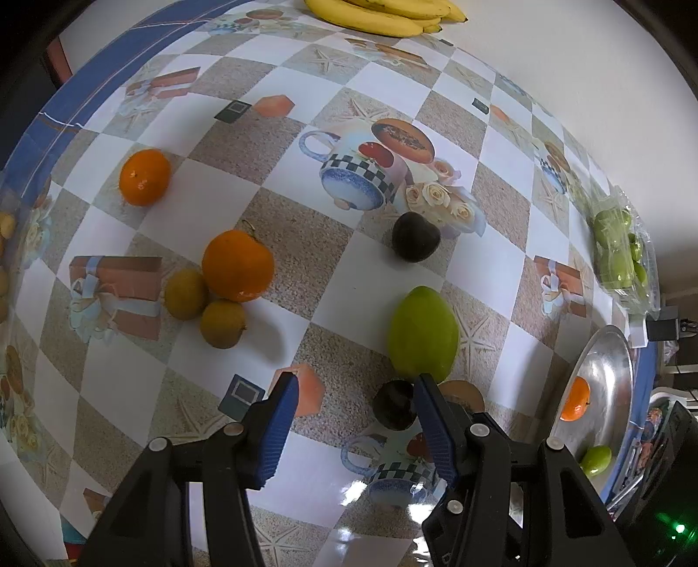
- Determine whether point (x=410, y=374) is positioned farther from the camera than point (x=559, y=204).
- No.
- How much distance separates the camera from point (x=371, y=441)? Tell me briefly.
- It's about 14.5cm away.
- I'd like to know the distance between point (x=371, y=441) and point (x=410, y=374). Tell me briefly.
- Approximately 5.1cm.
- Depth estimate for point (x=559, y=169), please. Tell me briefly.
- The depth is 22.5cm.
- what is distance of point (x=272, y=443) to the camera
Tell me briefly.
- Somewhere near 8.1cm.
- Distance of point (x=272, y=443) relative to point (x=559, y=204)? Tell me briefly.
- 32.5cm
